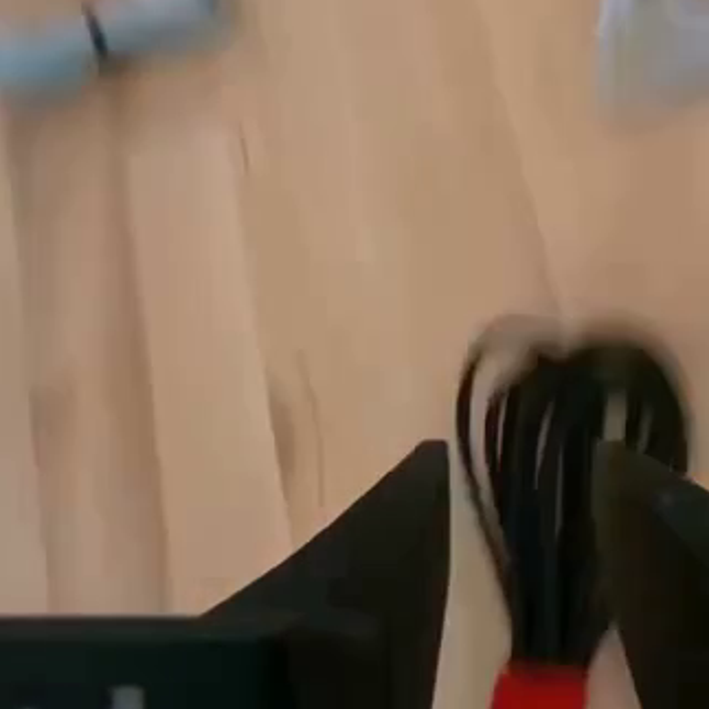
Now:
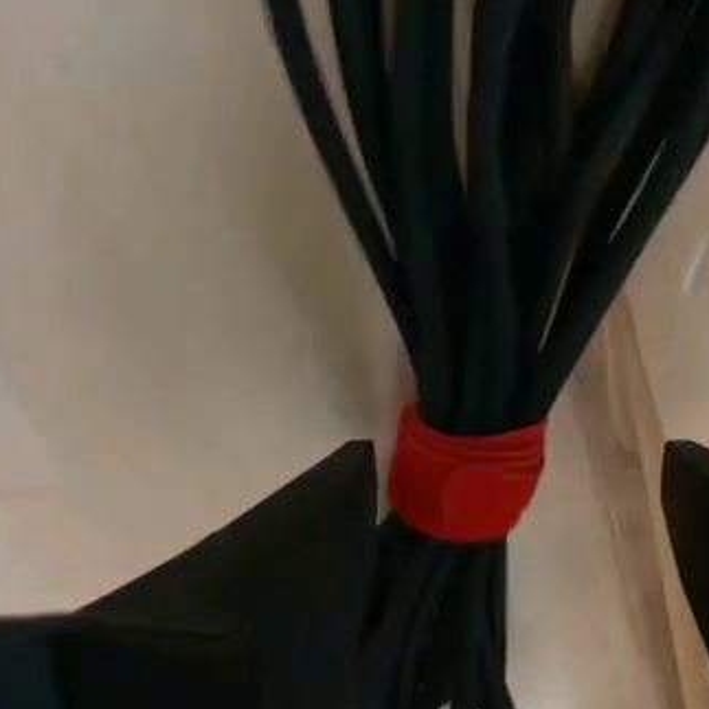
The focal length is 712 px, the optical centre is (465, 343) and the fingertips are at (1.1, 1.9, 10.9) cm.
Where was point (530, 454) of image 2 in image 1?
[576, 691]
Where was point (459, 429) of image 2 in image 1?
[532, 654]
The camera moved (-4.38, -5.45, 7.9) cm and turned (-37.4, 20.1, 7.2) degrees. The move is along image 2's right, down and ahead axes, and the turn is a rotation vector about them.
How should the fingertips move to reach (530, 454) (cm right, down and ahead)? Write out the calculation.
Match in image 1: (576, 691)
Lens distortion: small
Corrected for the turn = (576, 691) rotated by (37.4, -20.1, -7.2) degrees = (327, 198)
Shift in y = 198 - 454 = -256 px
Pixels from centre = 198 - 343 = -145 px
Depth = (focal length × move down - pixels from centre × move ahead) / shift = (712 × (-5.45) - (-145) × 7.9) / (-256) = (-3880.4 - (-1145.5)) / (-256) = -2734.9 / (-256) = 10.7 cm
Right of the camera = (x - centre x) × depth / focal length = (530 - 465) × 10.7 / 712 = 1.0 cm
Down from the camera = (y - centre y) × depth / focal length = (454 - 343) × 10.7 / 712 = 1.7 cm
From the fingertips = (right, down, depth) - fingertips = (1.0, 1.7, 10.7) - (1.1, 1.9, 10.9) = (-0.1, -0.2, -0.2) cm
If I closed now, would that point be between the fingertips? yes
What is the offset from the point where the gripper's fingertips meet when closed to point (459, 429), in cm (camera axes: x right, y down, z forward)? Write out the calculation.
Match in image 1: (532, 654)
Lens distortion: small
Corrected for the turn = (532, 654) rotated by (37.4, -20.1, -7.2) degrees = (280, 172)
Shift in y = 172 - 429 = -257 px
Pixels from centre = 172 - 343 = -171 px
Depth = (focal length × move down - pixels from centre × move ahead) / shift = (712 × (-5.45) - (-171) × 7.9) / (-257) = (-3880.4 - (-1350.9)) / (-257) = -2529.5 / (-257) = 9.8 cm
Right of the camera = (x - centre x) × depth / focal length = (459 - 465) × 9.8 / 712 = -0.1 cm
Down from the camera = (y - centre y) × depth / focal length = (429 - 343) × 9.8 / 712 = 1.2 cm
From the fingertips = (right, down, depth) - fingertips = (-0.1, 1.2, 9.8) - (1.1, 1.9, 10.9) = (-1.2, -0.7, -1.1) cm
If I closed now, would that point be between the fingertips? maybe
